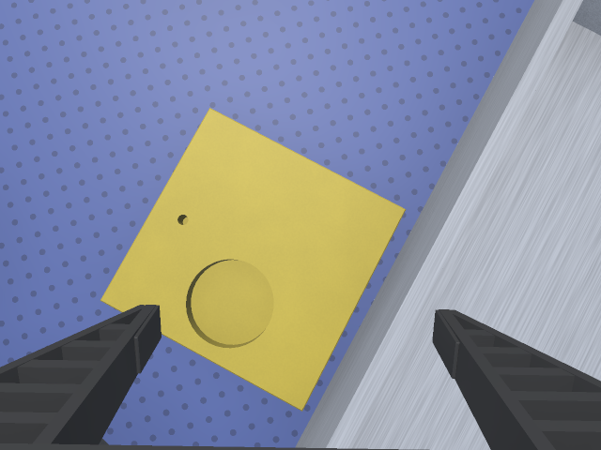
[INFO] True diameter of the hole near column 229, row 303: 3.9 cm
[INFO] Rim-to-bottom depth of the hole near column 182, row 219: 0.9 cm
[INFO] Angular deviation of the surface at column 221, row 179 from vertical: 90 degrees
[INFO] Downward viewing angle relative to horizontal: 84 degrees
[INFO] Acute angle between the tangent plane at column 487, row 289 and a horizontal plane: 0 degrees
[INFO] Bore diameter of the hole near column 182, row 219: 0.5 cm
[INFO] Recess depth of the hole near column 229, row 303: 1.0 cm
